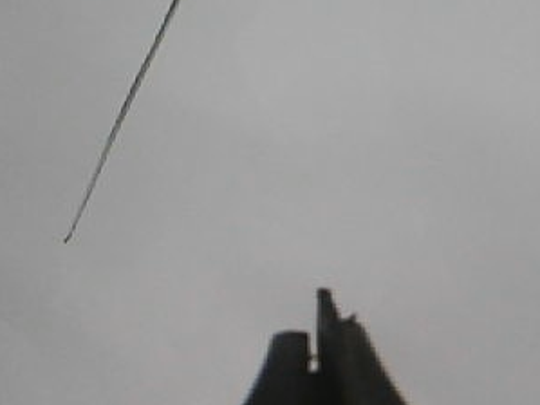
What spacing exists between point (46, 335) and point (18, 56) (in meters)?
0.140

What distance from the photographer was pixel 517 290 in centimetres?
34.7

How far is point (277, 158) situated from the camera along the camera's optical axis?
1.294 ft

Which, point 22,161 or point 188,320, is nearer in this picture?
point 188,320

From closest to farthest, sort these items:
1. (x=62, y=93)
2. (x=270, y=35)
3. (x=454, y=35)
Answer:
(x=454, y=35), (x=270, y=35), (x=62, y=93)

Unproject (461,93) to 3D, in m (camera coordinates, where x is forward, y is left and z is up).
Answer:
(0.359, -0.078, 0.045)

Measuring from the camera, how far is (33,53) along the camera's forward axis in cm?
45.2

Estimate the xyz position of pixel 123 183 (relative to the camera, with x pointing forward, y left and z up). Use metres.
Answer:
(0.428, 0.070, 0.009)

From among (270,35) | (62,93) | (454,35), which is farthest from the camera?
(62,93)

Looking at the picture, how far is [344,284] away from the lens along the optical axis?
378mm

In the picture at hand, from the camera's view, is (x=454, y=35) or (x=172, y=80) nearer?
(x=454, y=35)

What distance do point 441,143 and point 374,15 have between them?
2.51 inches

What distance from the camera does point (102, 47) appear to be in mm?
436

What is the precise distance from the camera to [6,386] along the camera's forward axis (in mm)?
451

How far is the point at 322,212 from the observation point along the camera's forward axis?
15.10 inches

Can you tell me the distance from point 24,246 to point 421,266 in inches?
8.01

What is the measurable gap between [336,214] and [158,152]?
0.312ft

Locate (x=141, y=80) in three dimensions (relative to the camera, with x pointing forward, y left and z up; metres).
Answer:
(0.428, 0.062, 0.059)

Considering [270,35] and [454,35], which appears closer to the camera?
[454,35]

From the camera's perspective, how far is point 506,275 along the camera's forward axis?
13.75 inches

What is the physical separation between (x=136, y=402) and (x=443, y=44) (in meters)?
0.212

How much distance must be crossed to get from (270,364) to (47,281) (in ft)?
1.173

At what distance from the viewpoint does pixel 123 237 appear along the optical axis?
42.6 centimetres
